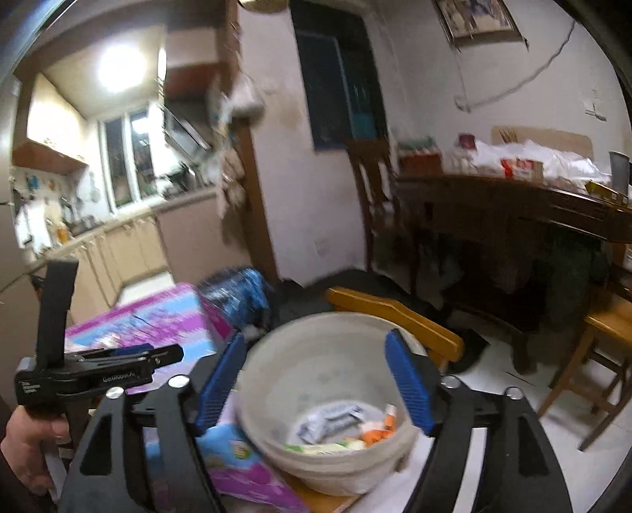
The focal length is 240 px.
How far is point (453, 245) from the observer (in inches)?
54.47

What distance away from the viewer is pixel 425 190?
57.9cm

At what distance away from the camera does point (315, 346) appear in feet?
1.235

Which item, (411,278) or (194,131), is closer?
(411,278)

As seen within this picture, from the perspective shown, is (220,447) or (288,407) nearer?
(220,447)

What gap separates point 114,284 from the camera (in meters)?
1.996

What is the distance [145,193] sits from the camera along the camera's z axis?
8.502ft

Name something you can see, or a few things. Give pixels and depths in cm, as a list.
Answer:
- dark wooden table [513, 213]: 39.2 cm
- blue bag [236, 296]: 108.4 cm
- orange scrap [377, 434]: 30.6 cm
- white plastic bin [316, 367]: 39.1 cm

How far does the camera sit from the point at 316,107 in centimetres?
124.6

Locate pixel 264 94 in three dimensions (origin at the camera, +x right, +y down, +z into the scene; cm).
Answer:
(-27.6, -92.3, 101.3)

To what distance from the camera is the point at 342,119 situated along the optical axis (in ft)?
4.657

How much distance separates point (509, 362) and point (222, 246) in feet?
5.427

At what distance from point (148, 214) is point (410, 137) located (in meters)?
2.801

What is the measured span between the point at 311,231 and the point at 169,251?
85.7cm

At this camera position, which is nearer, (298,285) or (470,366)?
(470,366)

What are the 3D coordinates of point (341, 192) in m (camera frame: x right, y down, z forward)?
(0.156, -0.486, 1.460)

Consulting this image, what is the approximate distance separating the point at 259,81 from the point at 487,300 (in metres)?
1.562

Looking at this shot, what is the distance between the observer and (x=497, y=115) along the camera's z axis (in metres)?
1.019
